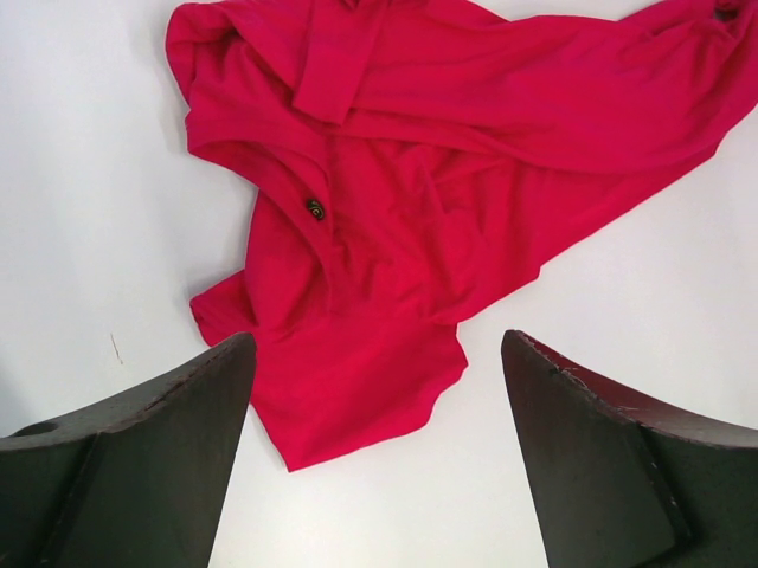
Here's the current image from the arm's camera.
<question>Estimate the straight-line distance from the gripper tips to the crimson-red soft cloth t-shirt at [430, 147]. (Unit: inches) Reply in plain English.</question>
<answer>Distance is 10.5 inches.</answer>
